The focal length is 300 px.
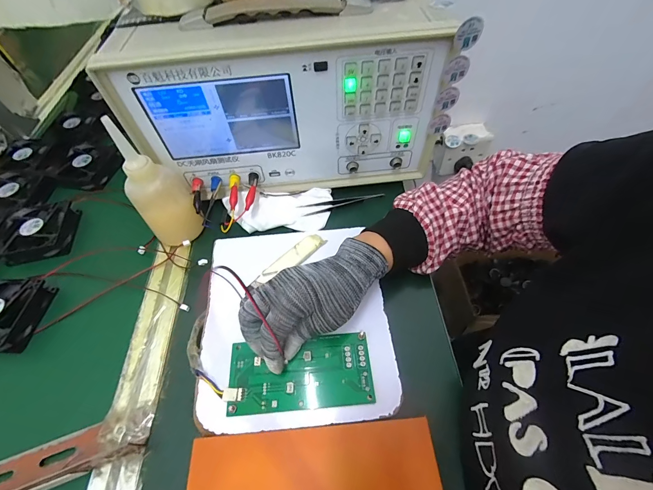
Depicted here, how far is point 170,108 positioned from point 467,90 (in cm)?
50.1

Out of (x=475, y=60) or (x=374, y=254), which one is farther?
(x=475, y=60)

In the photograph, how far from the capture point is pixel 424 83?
1.034ft

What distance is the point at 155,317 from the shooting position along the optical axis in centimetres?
34.1

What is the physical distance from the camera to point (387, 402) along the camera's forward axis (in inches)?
10.87

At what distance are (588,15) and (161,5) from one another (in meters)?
0.524

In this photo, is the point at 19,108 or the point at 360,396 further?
the point at 19,108

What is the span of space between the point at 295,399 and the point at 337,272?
12.3 centimetres

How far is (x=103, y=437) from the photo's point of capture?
27.3 centimetres

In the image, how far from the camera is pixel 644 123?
0.535 m

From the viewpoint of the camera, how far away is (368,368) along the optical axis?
28.9 centimetres

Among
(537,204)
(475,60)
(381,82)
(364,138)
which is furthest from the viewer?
(475,60)

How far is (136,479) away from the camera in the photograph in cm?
26.1

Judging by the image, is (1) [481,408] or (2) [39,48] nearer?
(1) [481,408]

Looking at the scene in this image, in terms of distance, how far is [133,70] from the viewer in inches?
11.19

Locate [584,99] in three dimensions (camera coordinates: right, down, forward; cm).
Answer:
(45.3, -25.4, 52.6)

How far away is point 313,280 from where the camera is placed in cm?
26.3

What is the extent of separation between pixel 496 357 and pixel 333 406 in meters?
0.145

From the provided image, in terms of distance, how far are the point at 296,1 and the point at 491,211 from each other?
0.294m

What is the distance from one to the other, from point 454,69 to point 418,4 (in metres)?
0.084

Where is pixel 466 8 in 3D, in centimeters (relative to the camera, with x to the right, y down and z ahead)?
(19.1, -32.3, 41.1)

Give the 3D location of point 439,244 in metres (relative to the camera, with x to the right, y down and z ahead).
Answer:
(0.125, 0.000, 0.332)

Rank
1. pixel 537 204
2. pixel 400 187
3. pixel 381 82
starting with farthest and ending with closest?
pixel 400 187 → pixel 381 82 → pixel 537 204
